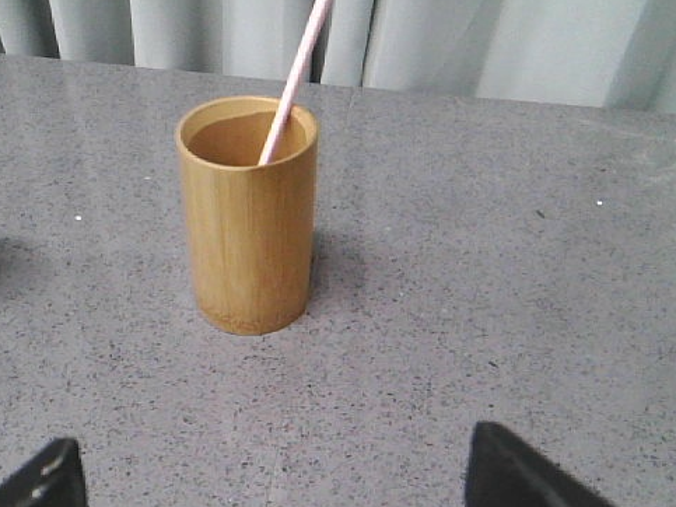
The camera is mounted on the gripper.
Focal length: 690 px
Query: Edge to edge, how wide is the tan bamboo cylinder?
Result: 3.0 inches
